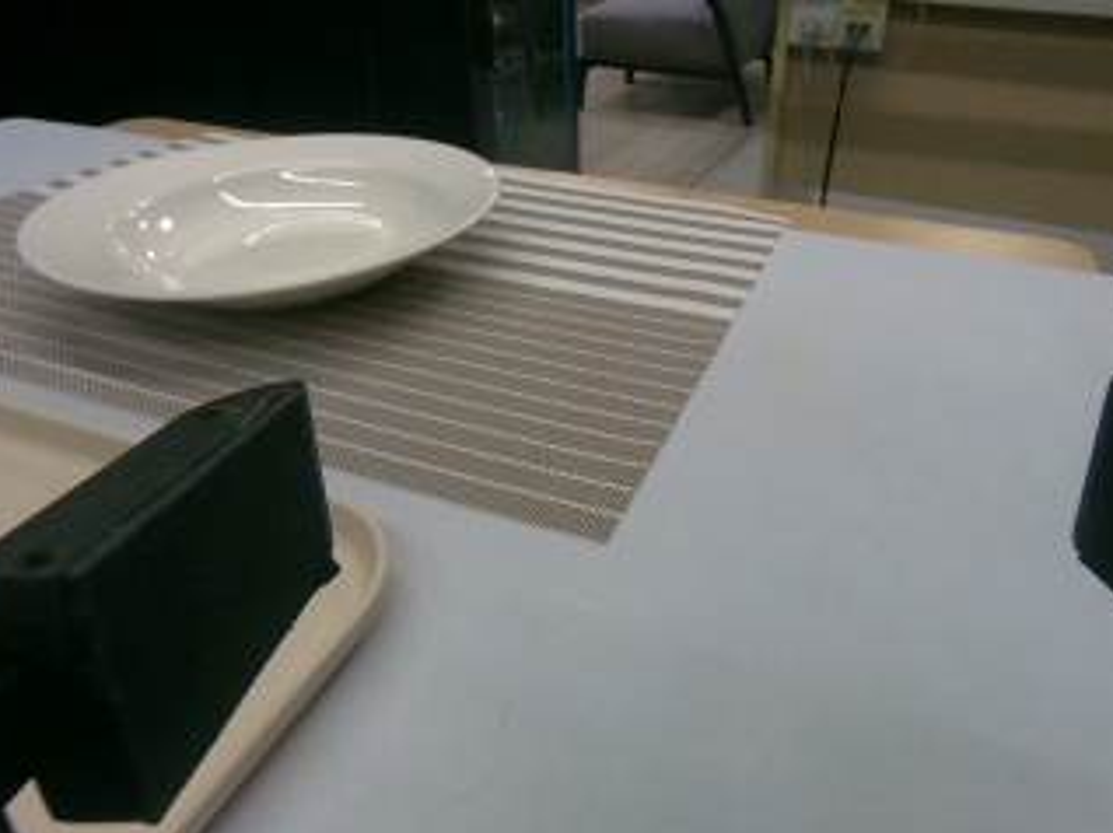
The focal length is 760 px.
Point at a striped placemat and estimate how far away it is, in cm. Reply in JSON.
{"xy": [502, 372], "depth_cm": 30.9}
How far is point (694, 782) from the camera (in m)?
0.170
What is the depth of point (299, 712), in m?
0.184
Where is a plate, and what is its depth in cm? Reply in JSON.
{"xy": [264, 222], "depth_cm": 41.3}
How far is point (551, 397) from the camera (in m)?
0.296
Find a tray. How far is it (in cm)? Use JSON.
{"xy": [1, 456], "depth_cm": 25.4}
